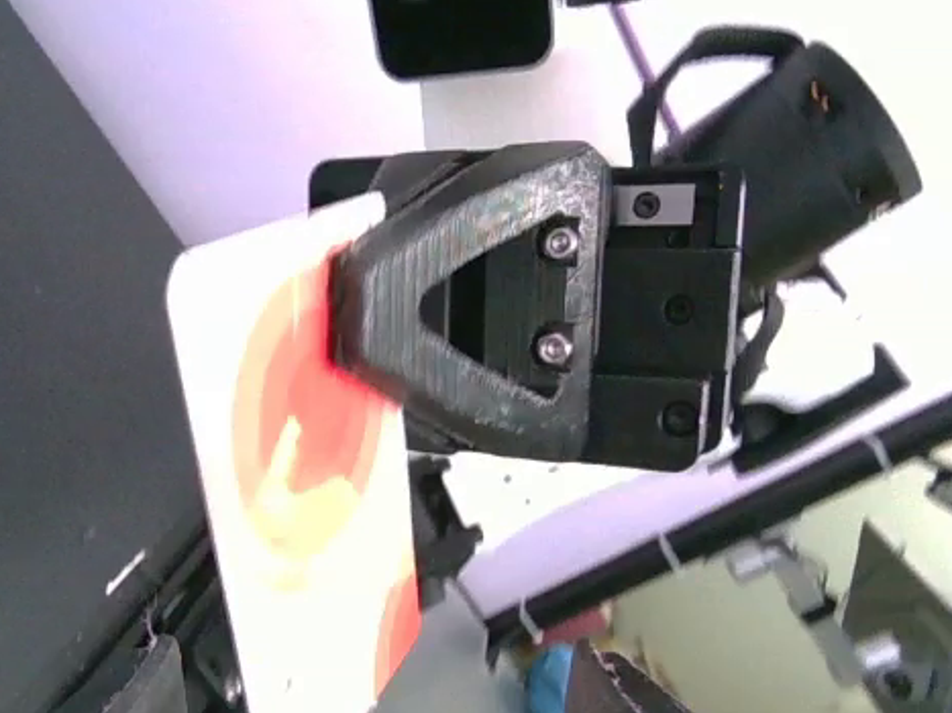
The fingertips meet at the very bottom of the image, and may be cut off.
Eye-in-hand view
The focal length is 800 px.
### whats the distance gripper tips -> the card near [298, 447]
I need it in centimeters. Reply in plain English.
Roughly 3.3 centimetres.

